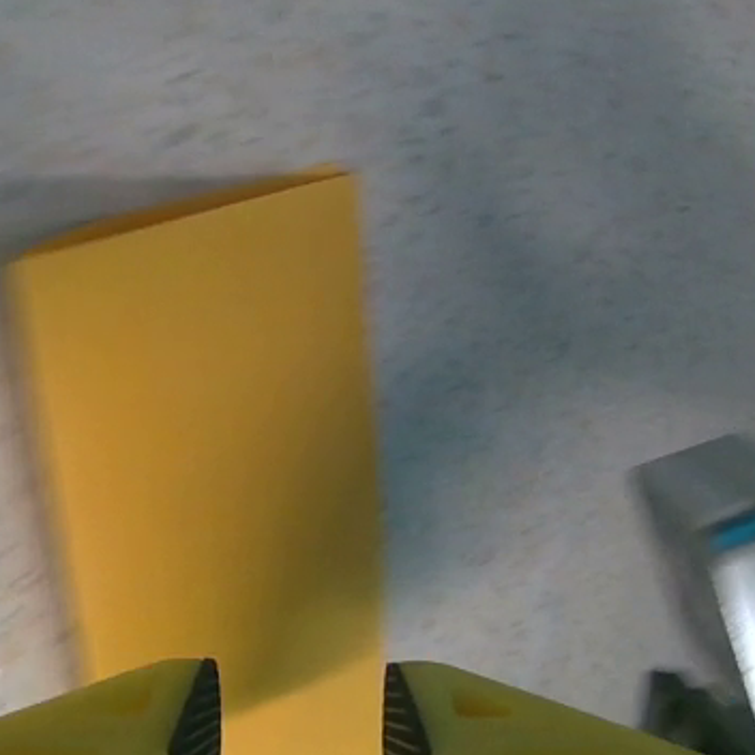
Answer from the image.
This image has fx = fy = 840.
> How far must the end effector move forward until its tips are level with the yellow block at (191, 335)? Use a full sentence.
Along the gripper's pointing direction, the yellow block at (191, 335) lies ahead of the fingertips by 9.3 centimetres.
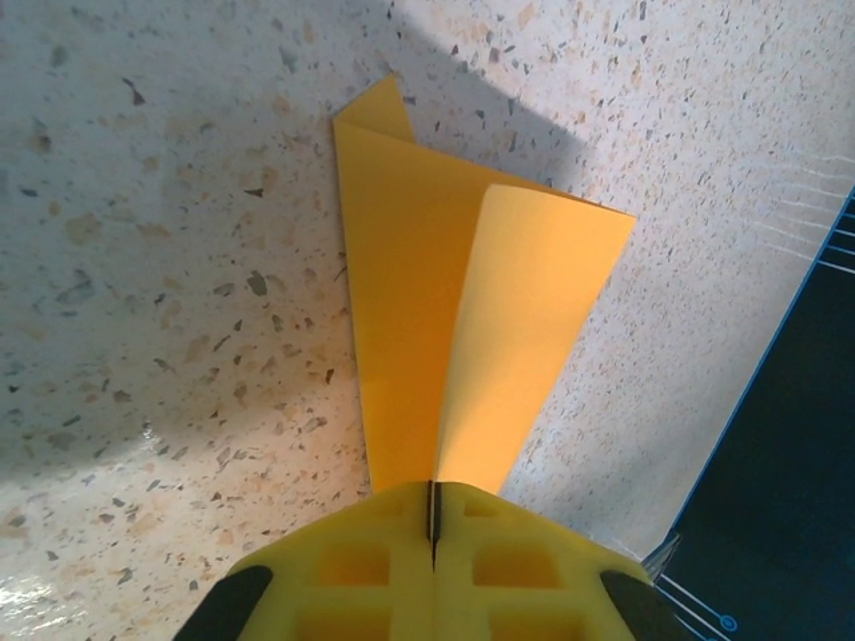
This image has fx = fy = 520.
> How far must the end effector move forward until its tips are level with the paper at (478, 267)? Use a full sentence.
Along the gripper's pointing direction, the paper at (478, 267) lies ahead of the fingertips by 3.9 centimetres.
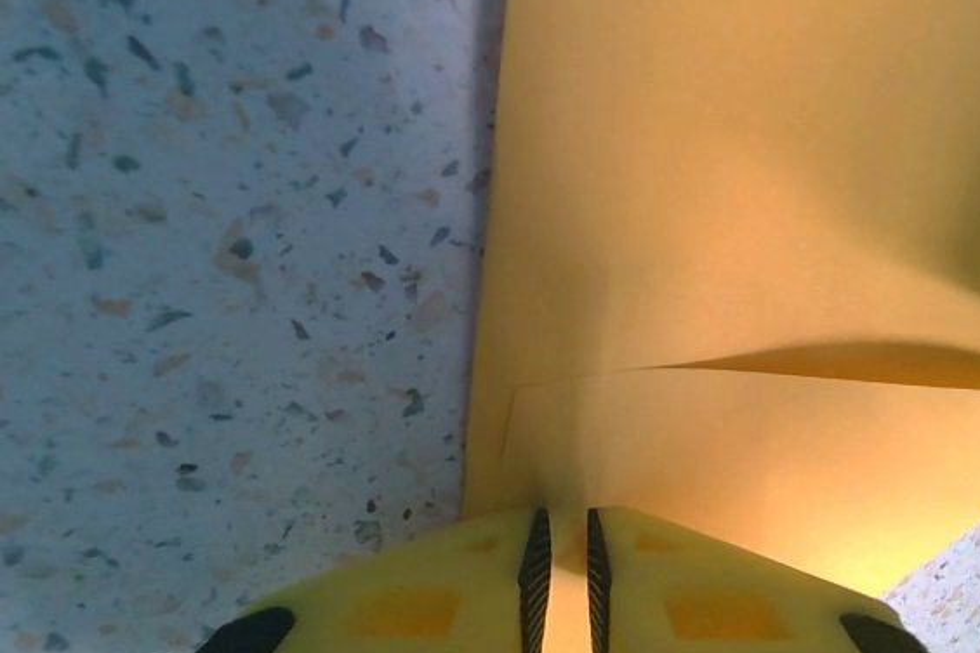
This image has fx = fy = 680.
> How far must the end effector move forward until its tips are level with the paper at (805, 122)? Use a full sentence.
Along the gripper's pointing direction, the paper at (805, 122) lies ahead of the fingertips by 1.7 centimetres.
